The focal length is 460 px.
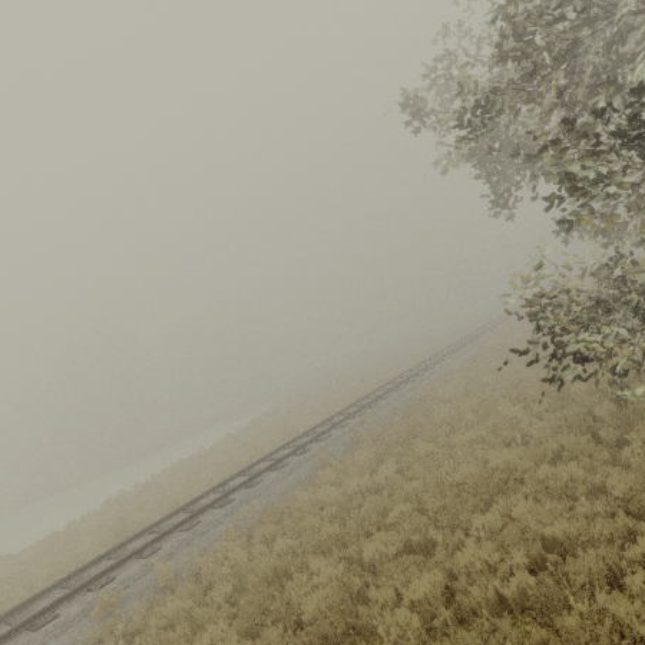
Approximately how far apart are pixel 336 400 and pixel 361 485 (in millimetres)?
17228

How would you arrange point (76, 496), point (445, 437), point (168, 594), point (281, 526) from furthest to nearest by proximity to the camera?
1. point (76, 496)
2. point (445, 437)
3. point (281, 526)
4. point (168, 594)

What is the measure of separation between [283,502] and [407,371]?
15.9 metres

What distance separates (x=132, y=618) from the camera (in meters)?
8.80

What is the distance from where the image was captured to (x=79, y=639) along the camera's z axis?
8.37 meters

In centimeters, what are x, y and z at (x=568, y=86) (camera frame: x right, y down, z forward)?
(356, -342, 671)

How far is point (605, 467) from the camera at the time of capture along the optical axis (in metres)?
7.55

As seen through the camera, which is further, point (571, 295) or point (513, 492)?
point (513, 492)

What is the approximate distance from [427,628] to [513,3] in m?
8.23

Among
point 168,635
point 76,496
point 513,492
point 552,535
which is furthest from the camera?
point 76,496

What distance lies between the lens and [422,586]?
585cm

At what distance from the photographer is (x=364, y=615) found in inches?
247

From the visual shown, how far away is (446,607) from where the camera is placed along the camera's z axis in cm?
618

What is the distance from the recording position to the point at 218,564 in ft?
32.5

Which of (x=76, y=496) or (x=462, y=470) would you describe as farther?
(x=76, y=496)

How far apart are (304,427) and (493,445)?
537 inches

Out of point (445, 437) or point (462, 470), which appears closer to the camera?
point (462, 470)

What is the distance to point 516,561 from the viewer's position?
5901 mm

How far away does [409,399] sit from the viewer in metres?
19.4

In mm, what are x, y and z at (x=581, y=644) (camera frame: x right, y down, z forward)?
(2407, 3008, 4298)
